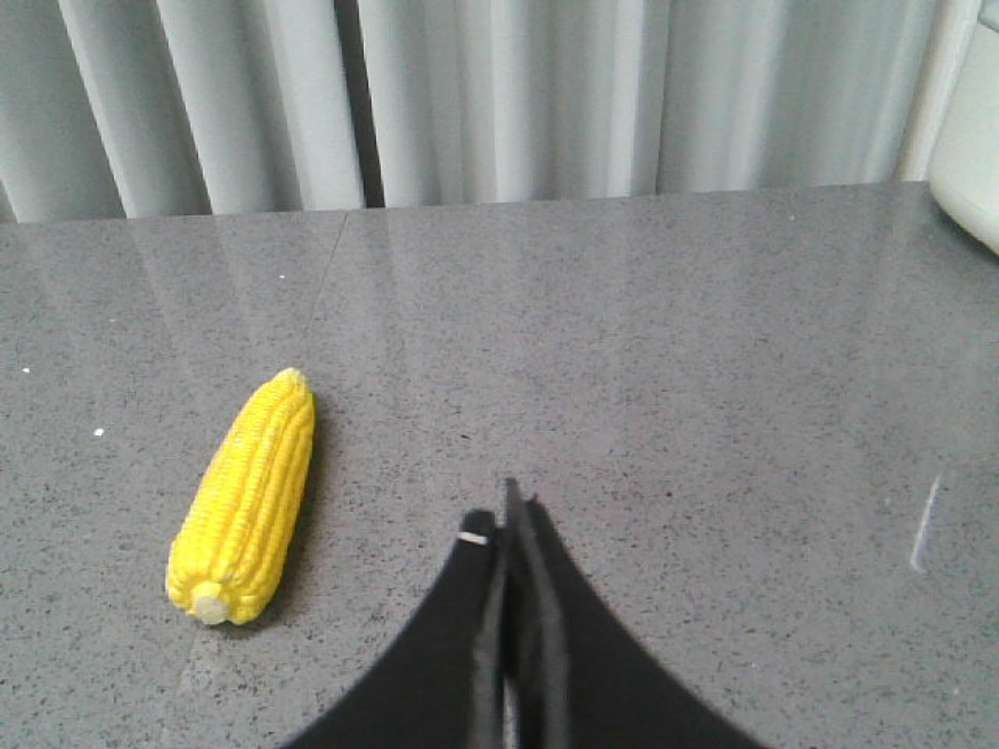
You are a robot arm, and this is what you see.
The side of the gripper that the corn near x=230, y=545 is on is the left.
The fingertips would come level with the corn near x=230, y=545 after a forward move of 19 cm.
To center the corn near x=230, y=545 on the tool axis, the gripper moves 12 cm left and 13 cm down.
